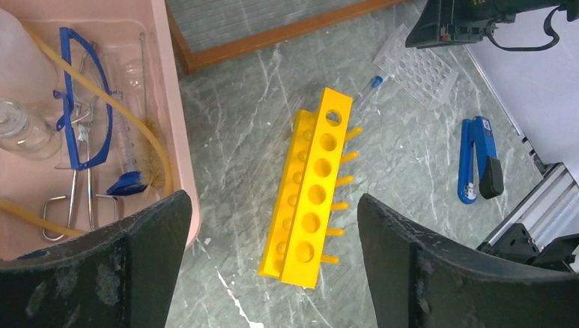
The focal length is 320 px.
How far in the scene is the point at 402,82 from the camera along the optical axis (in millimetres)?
553

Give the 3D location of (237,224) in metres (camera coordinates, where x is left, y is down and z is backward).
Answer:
(0.068, 0.077, -0.417)

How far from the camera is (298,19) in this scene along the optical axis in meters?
0.51

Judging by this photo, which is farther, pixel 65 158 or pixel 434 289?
pixel 65 158

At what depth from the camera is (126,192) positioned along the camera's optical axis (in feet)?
1.19

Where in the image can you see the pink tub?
(180, 127)

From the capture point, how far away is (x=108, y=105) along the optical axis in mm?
371

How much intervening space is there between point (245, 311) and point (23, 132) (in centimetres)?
30.4

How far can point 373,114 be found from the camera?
1.708 feet

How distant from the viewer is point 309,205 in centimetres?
35.6

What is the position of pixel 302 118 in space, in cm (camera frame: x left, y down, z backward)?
(-1.8, -6.5, -46.1)

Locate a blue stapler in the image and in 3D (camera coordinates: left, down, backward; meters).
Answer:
(476, 158), at (-0.317, -0.010, -0.550)

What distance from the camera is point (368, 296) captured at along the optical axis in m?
0.46

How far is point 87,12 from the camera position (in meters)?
0.35

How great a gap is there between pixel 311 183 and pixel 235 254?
13.9cm

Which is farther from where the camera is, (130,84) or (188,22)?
(188,22)

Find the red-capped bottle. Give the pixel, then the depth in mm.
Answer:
(0, 49), 275 mm

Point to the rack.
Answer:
(314, 192)

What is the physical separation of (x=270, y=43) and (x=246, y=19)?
2.27 inches

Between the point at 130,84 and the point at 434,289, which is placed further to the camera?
the point at 130,84

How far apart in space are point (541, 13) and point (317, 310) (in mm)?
610
